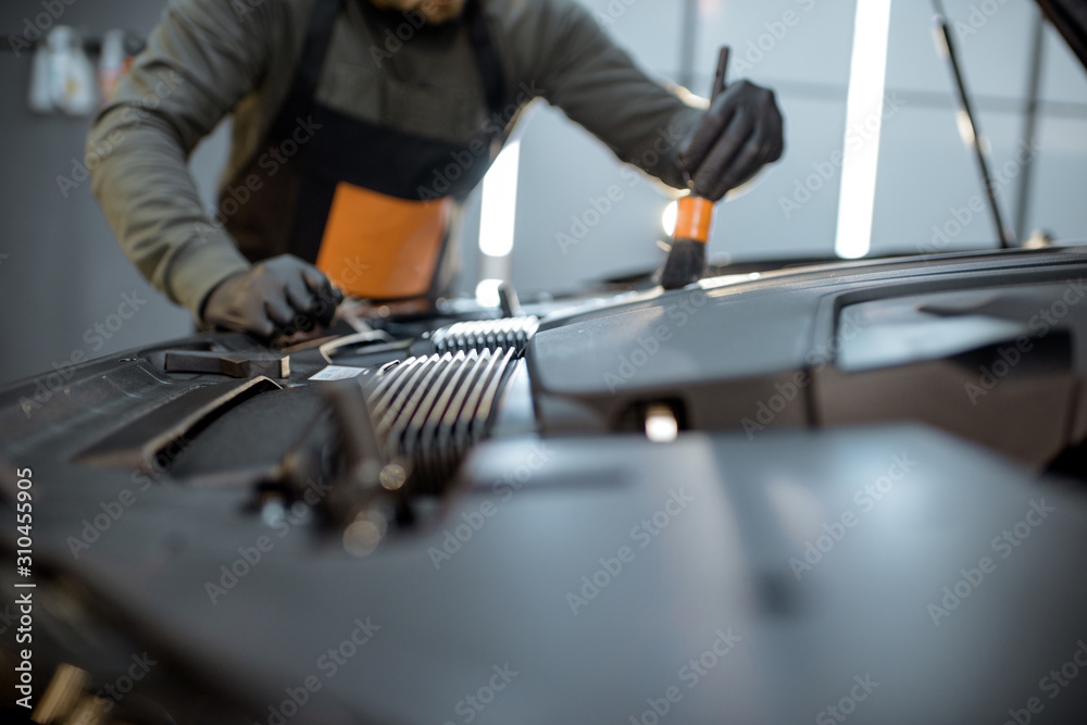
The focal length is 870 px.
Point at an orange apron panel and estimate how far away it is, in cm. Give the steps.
Pixel: (382, 242)
Opposite edges: (321, 246), (444, 240)
Size in the image = √((444 - 321)² + (246 - 240)²) = 123 px
True size ≈ 17.6 cm
Distance = focal length × true size / size in the image = 870 × 17.6 / 123 = 124.5 cm
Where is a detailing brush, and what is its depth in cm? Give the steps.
Pixel: (694, 217)
Opposite edges: (678, 287), (726, 46)
Size in the image = √((726 - 678)² + (287 - 46)²) = 246 px
True size ≈ 22.4 cm
Distance = focal length × true size / size in the image = 870 × 22.4 / 246 = 79.2 cm
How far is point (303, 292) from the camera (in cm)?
73.8
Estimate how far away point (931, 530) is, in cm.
41.0
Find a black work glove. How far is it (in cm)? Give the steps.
Pixel: (273, 299)
Opposite edges: (203, 307), (341, 292)
Size in the image = √((341 - 203)² + (307 - 292)²) = 139 px
True size ≈ 11.8 cm
Distance = focal length × true size / size in the image = 870 × 11.8 / 139 = 73.9 cm
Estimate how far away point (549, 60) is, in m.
1.24
